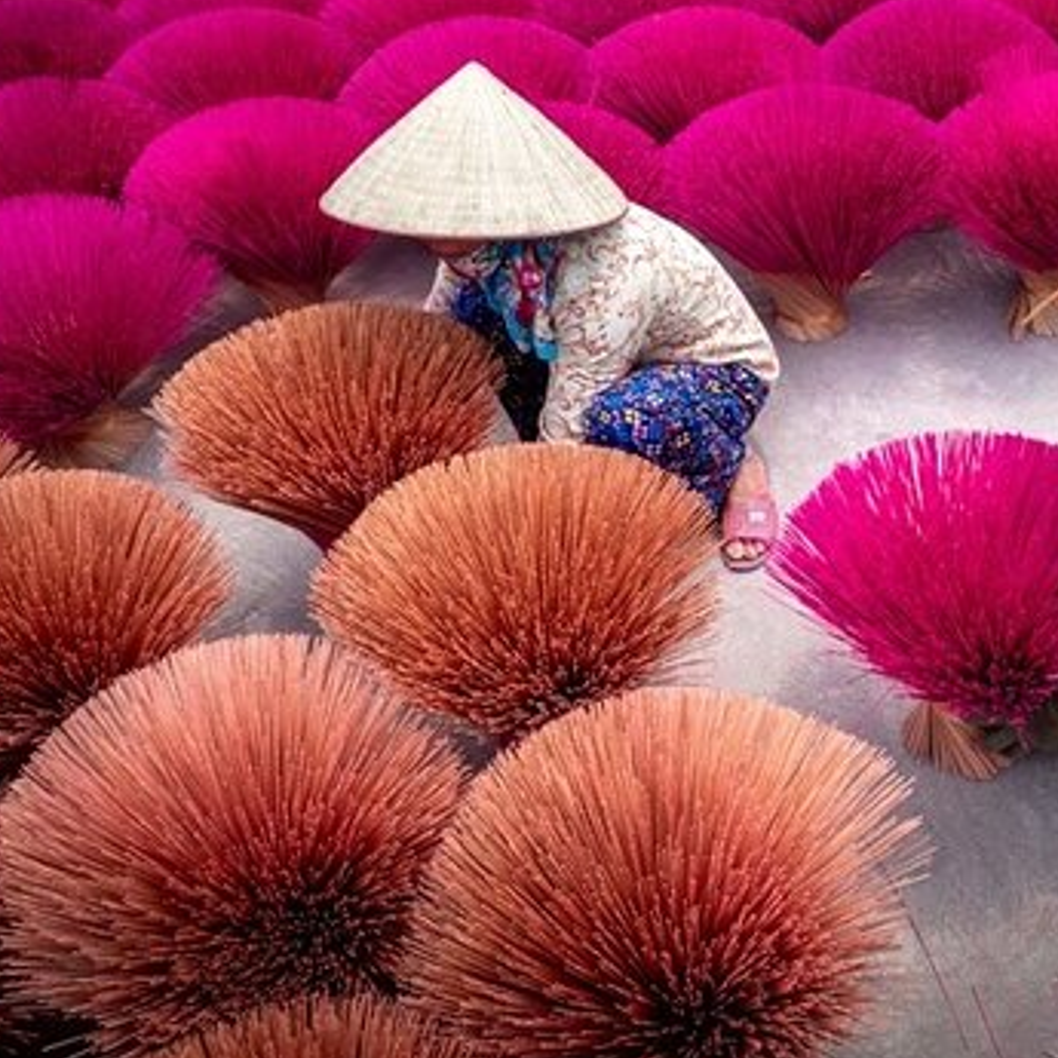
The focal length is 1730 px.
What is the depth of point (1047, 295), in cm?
281.8
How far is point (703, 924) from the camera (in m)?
1.57
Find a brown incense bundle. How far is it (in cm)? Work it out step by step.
Position in the image: (667, 912)
Endpoints: (446, 1022), (906, 789)
Apparent size = √((906 − 446)² + (1022 − 789)²) = 516 px
Physical size ≈ 47.6 cm
Depth = focal length × physical size / apparent size = 1730 × 47.6 / 516 = 159.6 cm
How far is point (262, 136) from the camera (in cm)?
281.3
